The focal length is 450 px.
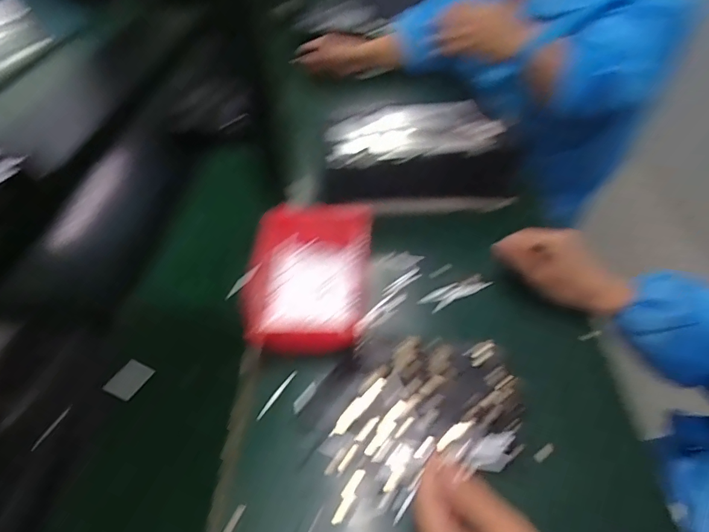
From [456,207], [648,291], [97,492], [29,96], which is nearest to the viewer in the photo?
[97,492]

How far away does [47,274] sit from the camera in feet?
2.400

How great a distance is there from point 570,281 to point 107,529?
1.534ft

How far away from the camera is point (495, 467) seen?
1.221ft

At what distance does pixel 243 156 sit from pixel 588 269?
592 millimetres

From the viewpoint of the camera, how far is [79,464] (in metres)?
0.341

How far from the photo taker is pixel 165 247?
32.02 inches

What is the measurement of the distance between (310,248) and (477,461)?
28.1cm

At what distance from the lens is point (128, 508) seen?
343 mm

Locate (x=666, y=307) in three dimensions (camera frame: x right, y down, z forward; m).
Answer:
(0.296, 0.039, 0.429)

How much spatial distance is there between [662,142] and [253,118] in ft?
2.229

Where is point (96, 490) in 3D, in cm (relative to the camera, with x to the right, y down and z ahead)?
(-19.4, 16.9, 33.9)

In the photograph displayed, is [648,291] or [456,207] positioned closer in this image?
[648,291]

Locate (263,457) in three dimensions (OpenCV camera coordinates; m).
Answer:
(-0.078, 0.163, 0.384)

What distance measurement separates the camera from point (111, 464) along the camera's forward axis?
1.151 ft

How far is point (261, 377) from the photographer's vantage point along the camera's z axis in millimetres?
422

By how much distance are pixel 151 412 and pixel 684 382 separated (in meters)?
0.512

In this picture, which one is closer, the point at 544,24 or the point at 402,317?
the point at 402,317

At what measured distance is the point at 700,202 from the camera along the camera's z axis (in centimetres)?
87.4

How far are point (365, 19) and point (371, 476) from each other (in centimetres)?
118.0

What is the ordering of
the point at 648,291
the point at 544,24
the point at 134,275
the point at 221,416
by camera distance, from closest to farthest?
the point at 221,416, the point at 648,291, the point at 544,24, the point at 134,275

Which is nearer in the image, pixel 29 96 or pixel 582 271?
pixel 582 271

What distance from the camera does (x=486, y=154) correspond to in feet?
1.940
